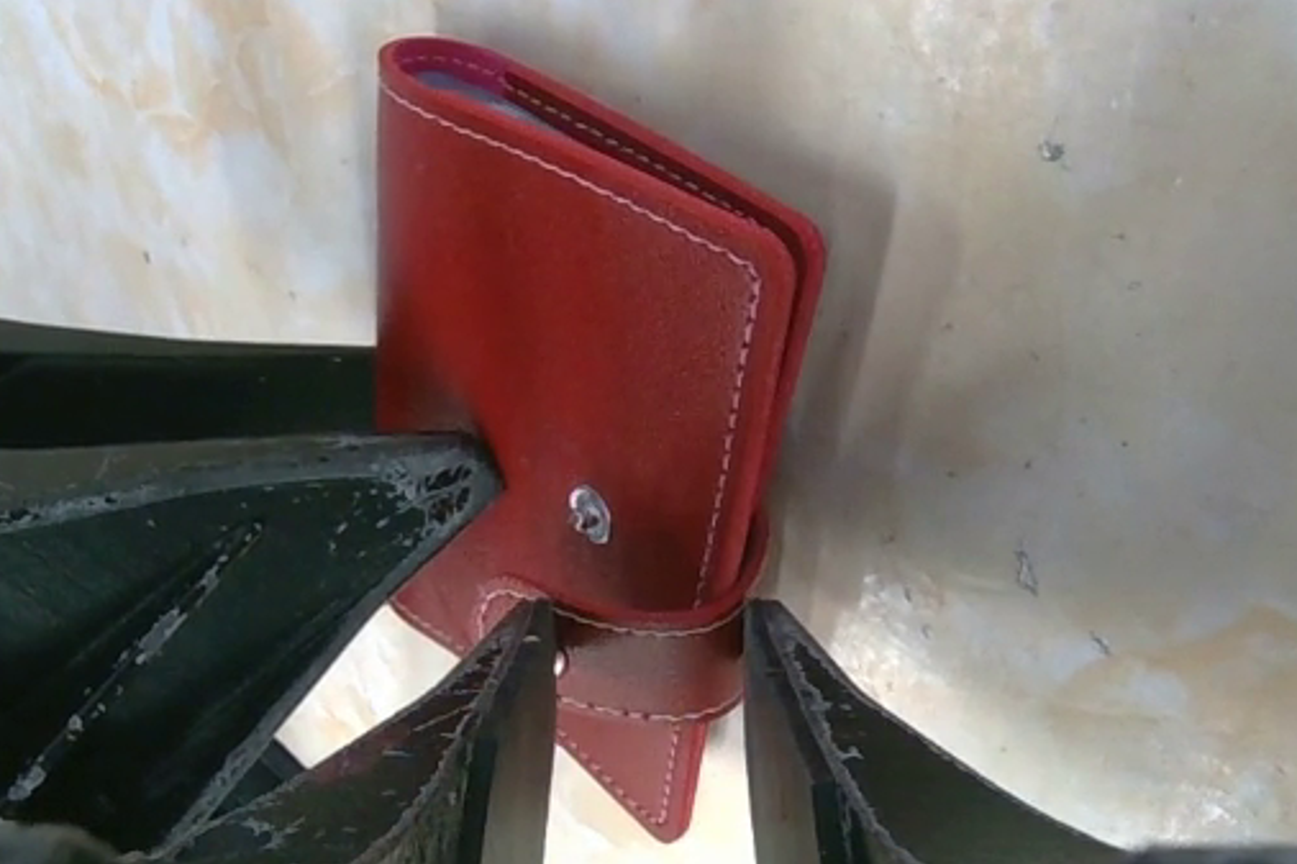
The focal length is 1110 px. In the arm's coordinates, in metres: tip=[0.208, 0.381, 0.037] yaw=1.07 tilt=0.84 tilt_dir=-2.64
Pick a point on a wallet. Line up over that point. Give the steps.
Wallet: pixel (601, 278)
Going straight down, the gripper lands at: (651, 618)
Gap right in the image ≈ -0.009 m
Gap up in the image ≈ 0.045 m
Image right, in the arm's axes = (cos(yaw), sin(yaw)) = (cos(1.07), sin(1.07)) = (0.480, 0.877)
Image up, in the arm's axes = (-sin(yaw), cos(yaw)) = (-0.877, 0.480)
Move = gap right × image right + gap up × image up = -0.009 × (0.480, 0.877) + 0.045 × (-0.877, 0.480) = (-0.044, 0.014) m
New position = tip + move = (0.208, 0.381) + (-0.044, 0.014) = (0.164, 0.395) m
Length of the move = √((-0.044)² + 0.014²) = 0.046 m
Lined up before the move (within 0.02 m)? 0.046 ≥ 0.02, so no
